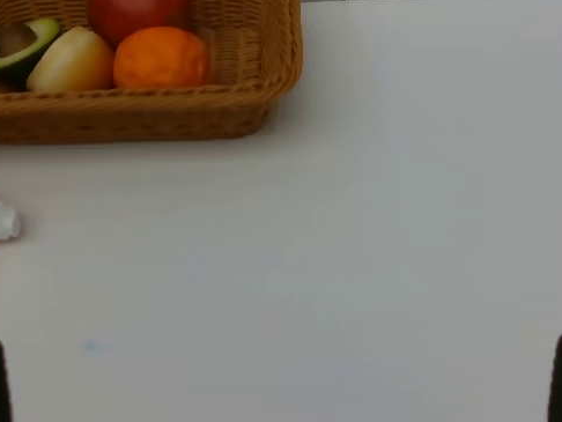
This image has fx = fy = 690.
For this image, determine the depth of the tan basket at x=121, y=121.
496 mm.
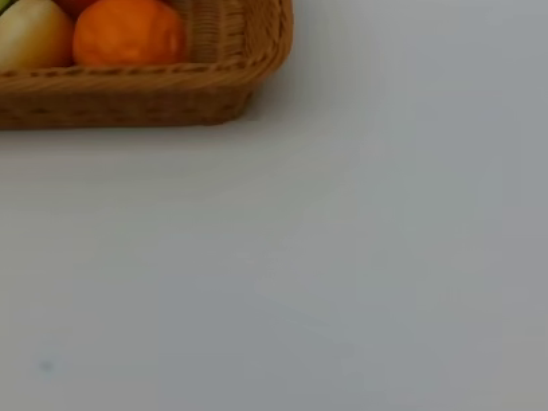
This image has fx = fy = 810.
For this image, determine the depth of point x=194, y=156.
515 mm.
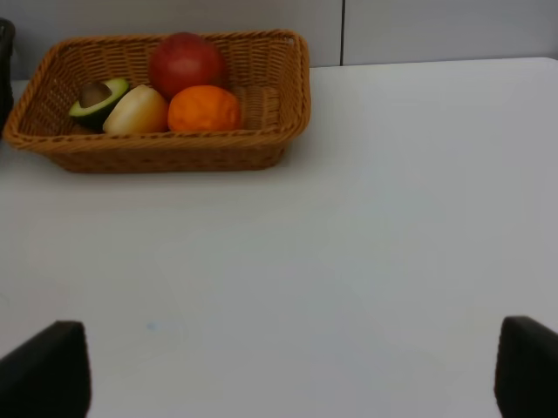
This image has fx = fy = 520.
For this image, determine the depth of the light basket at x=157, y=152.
493 mm.
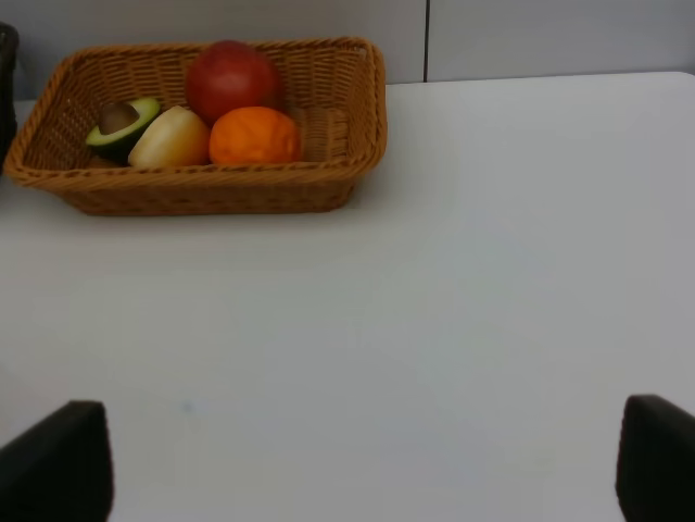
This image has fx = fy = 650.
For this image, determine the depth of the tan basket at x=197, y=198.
506 mm.
